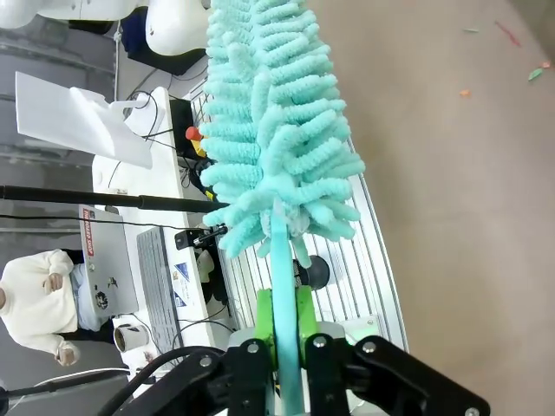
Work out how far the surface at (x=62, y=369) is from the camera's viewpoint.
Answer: Around 1480 millimeters
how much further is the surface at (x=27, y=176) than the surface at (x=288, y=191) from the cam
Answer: Around 1738 millimeters
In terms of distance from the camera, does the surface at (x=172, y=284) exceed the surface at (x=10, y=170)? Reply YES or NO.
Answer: NO
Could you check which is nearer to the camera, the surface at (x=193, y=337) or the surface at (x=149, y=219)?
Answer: The surface at (x=193, y=337)
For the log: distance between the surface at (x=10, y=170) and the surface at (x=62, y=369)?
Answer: Around 1488 millimeters
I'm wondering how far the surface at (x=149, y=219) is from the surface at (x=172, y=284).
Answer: Around 226 millimeters
